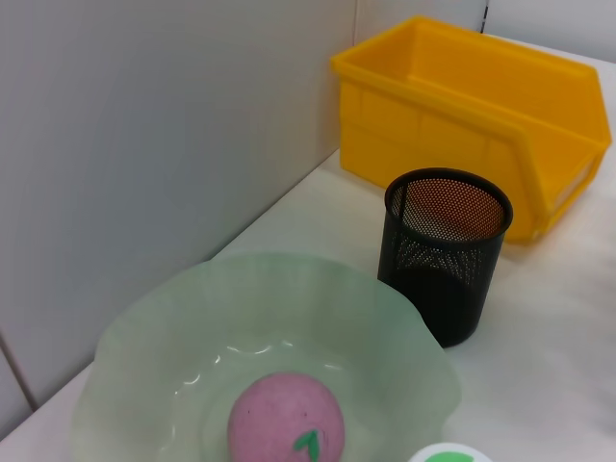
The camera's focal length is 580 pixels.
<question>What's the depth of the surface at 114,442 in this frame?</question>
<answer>33.6 centimetres.</answer>
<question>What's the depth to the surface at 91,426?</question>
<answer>33.0 centimetres.</answer>
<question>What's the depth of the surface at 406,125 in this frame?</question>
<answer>50.6 centimetres.</answer>
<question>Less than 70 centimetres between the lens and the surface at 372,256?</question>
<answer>Yes.</answer>
